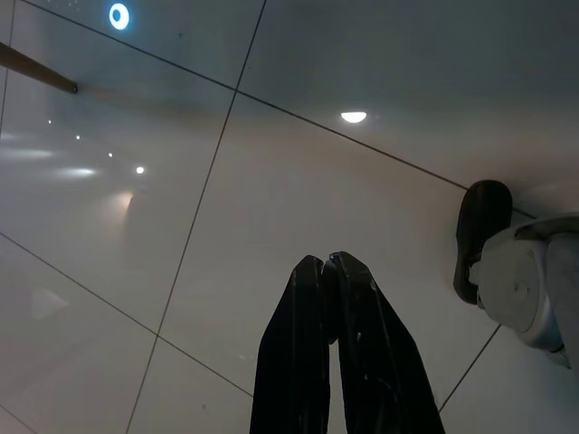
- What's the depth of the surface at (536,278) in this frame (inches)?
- About 9.7 in
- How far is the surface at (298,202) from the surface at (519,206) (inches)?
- About 14.0 in
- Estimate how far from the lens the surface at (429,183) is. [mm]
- About 590 mm
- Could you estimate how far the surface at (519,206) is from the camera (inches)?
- About 22.5 in
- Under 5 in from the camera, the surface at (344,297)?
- Yes
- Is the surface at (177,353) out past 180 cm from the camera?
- No
